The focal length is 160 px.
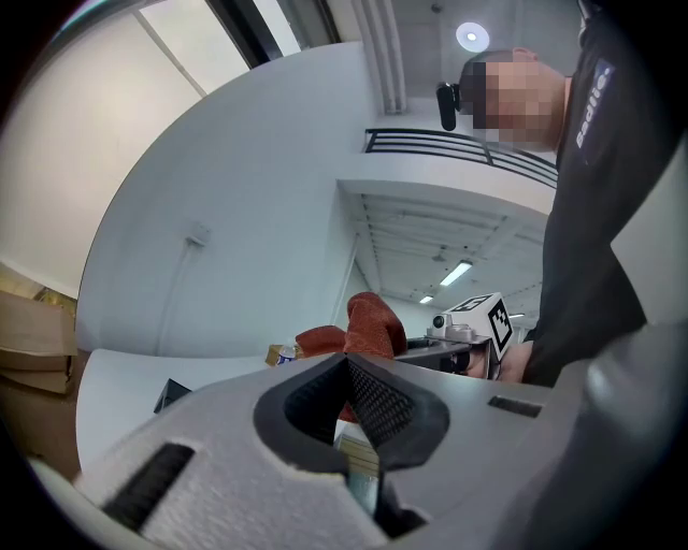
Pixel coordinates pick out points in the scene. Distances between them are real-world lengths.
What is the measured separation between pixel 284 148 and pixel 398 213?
5.578 ft

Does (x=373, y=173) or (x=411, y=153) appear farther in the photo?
(x=411, y=153)

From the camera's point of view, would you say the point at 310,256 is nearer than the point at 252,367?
No

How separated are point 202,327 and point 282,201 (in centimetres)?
85.5

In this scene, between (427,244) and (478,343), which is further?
(427,244)

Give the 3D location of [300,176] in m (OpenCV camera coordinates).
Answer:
(-0.326, -0.719, 1.066)

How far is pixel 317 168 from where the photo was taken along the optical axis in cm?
122.1

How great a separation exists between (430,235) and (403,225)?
460 mm

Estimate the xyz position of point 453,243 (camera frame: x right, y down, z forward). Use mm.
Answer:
(1689, -485, 2240)

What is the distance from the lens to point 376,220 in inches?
95.07

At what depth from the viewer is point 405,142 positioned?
5.546 ft

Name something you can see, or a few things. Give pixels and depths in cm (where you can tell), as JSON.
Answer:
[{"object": "phone", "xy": [172, 394]}, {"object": "cloth", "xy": [369, 324], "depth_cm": 14.0}]

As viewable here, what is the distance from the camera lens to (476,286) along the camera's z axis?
3099 mm

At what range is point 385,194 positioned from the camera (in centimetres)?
156.4

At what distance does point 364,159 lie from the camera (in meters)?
1.515

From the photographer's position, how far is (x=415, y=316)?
5116 mm

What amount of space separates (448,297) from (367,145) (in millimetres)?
4268

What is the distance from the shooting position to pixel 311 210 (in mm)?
1288
